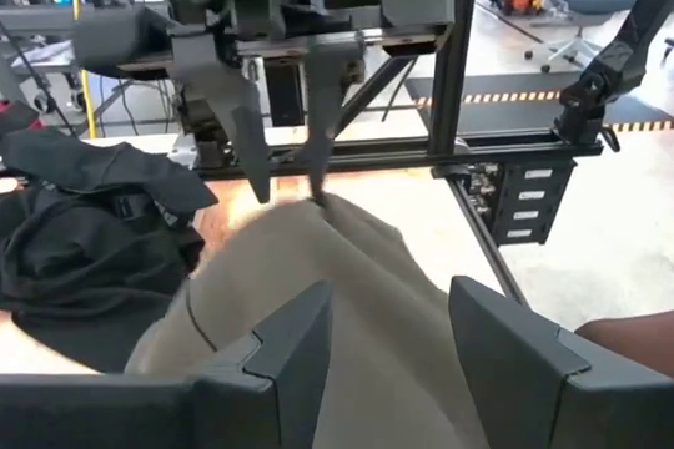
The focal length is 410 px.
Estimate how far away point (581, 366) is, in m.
0.061
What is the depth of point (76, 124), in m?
2.537
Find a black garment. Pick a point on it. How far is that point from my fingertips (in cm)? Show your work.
Where the fingertips would meet: at (395, 299), depth ≈ 11.0 cm
Black garment: at (75, 261), depth ≈ 40.7 cm
Forward = object depth - fingertip depth = 40.7 - 11.0 = 29.7 cm
Right of the fingertips ≈ -29.7 cm
Down from the fingertips ≈ 1.4 cm
Distance = sqrt(forward^2 + right^2 + down^2) = sqrt(29.7^2 + (-29.7)^2 + 1.4^2) = 42.0 cm
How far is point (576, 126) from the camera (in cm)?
66.6
